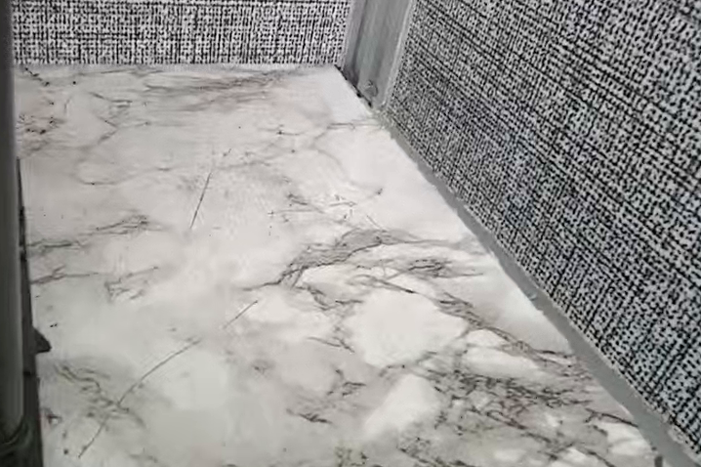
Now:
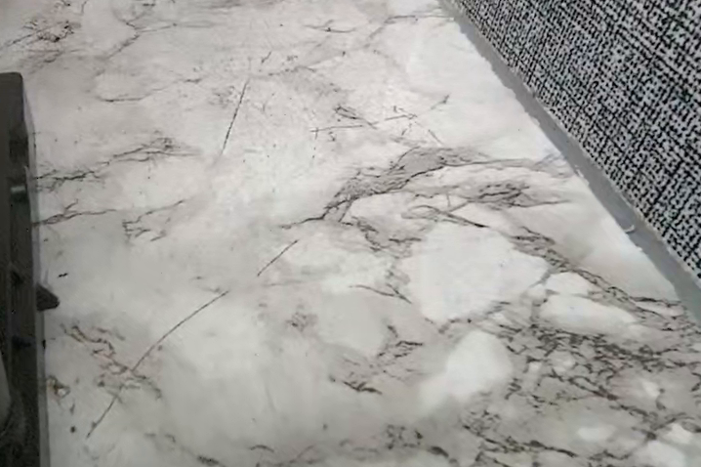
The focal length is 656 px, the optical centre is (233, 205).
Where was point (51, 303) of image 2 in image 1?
[44, 347]
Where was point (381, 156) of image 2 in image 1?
[327, 235]
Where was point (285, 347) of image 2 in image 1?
[249, 386]
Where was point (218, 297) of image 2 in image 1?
[190, 345]
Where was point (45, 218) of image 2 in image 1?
[36, 278]
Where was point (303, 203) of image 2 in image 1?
[261, 271]
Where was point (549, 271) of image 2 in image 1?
[468, 328]
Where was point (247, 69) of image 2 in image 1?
[211, 162]
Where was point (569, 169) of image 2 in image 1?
[482, 249]
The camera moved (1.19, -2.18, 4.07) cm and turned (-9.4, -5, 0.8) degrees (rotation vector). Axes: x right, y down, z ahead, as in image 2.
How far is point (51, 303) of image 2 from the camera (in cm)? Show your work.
Match in image 1: (44, 347)
Lens distortion: small, but non-square pixels can throw off triangulation
Estimated depth ≈ 22.8 cm
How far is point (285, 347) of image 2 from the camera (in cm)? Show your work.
Match in image 1: (249, 386)
Lens distortion: small, but non-square pixels can throw off triangulation
Estimated depth ≈ 22.2 cm
